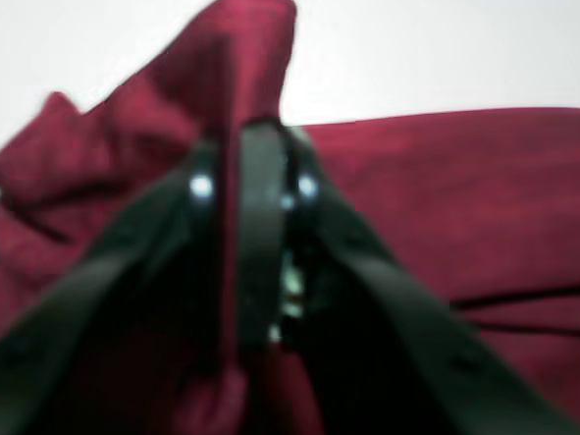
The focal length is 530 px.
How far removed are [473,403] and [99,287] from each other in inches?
1.92

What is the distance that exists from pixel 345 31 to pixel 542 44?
7.2cm

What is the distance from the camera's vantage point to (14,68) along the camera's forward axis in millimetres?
192

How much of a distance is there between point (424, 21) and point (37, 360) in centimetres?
18.7

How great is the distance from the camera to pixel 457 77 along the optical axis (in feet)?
0.650

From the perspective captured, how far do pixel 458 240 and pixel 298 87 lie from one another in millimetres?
78

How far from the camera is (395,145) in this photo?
0.553ft

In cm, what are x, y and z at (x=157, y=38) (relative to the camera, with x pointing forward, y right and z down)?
(19.8, -5.1, -6.9)

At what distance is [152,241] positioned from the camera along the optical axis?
8.5 centimetres

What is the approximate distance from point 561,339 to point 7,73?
8.14 inches

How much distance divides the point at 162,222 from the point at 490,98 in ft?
0.486

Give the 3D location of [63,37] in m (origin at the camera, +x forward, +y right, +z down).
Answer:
(0.197, -0.088, -0.070)

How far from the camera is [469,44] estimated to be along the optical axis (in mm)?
202

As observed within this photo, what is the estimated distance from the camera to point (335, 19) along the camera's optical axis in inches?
7.98

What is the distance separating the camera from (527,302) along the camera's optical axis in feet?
0.518

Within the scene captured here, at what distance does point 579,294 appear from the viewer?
0.160 m

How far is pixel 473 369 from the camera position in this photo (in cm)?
6.5

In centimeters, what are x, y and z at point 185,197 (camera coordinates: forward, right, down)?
(9.6, -1.9, -0.4)
